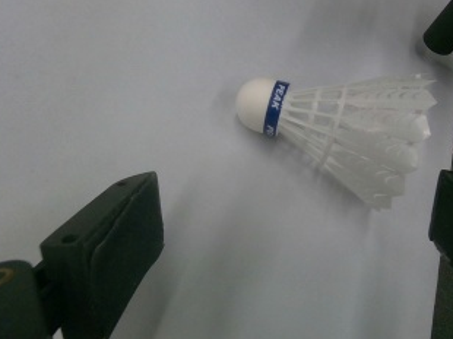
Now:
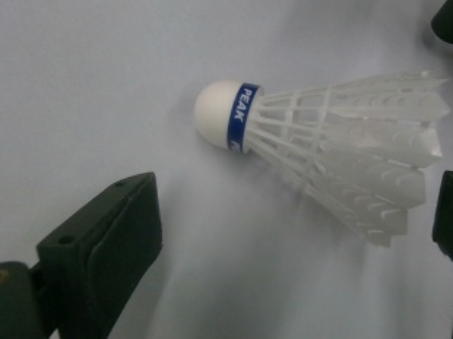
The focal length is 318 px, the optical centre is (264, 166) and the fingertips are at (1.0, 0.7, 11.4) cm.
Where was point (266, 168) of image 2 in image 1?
[290, 150]
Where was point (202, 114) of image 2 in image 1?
[244, 104]
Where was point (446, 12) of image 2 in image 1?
[435, 27]
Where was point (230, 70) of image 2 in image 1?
[258, 70]
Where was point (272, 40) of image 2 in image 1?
[292, 46]
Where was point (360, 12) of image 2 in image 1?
[363, 24]
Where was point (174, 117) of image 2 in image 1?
[216, 107]
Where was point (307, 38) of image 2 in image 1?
[321, 45]
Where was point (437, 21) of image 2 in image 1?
[428, 35]
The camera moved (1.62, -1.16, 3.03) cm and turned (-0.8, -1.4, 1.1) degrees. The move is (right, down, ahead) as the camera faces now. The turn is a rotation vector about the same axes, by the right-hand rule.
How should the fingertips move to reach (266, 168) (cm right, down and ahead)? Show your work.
Match in image 1: (290, 150)
Lens distortion: small
Corrected for the turn = (290, 150) rotated by (0.8, 1.4, -1.1) degrees = (298, 145)
Parallax in x = 298 - 266 = 32 px
Pixels from centre = 298 - 264 = 34 px
Depth = (focal length * move right - pixels from centre * move ahead) / parallax = (318 * 1.62 - 34 * 3.03) / 32 = (515.16 - 103.02) / 32 = 412.14 / 32 = 12.9 cm
Right of the camera = (x - centre x) * depth / focal length = (266 - 264) * 12.9 / 318 = 0.1 cm
Down from the camera = (y - centre y) * depth / focal length = (168 - 166) * 12.9 / 318 = 0.1 cm
From the fingertips = (right, down, depth) - fingertips = (0.1, 0.1, 12.9) - (1.0, 0.7, 11.4) = (-0.9, -0.6, 1.5) cm
Is that point where the fingertips would close? no
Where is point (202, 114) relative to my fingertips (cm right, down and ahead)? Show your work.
Match in image 1: (244, 104)
Lens distortion: small
Corrected for the turn = (244, 104) rotated by (0.8, 1.4, -1.1) degrees = (251, 100)
Parallax in x = 251 - 202 = 49 px
Pixels from centre = 251 - 264 = -13 px
Depth = (focal length * move right - pixels from centre * move ahead) / parallax = (318 * 1.62 - (-13) * 3.03) / 49 = (515.16 - (-39.39)) / 49 = 554.55 / 49 = 11.3 cm
Right of the camera = (x - centre x) * depth / focal length = (202 - 264) * 11.3 / 318 = -2.2 cm
Down from the camera = (y - centre y) * depth / focal length = (114 - 166) * 11.3 / 318 = -1.8 cm
From the fingertips = (right, down, depth) - fingertips = (-2.2, -1.8, 11.3) - (1.0, 0.7, 11.4) = (-3.2, -2.5, -0.1) cm
Is that point where the fingertips would close? no
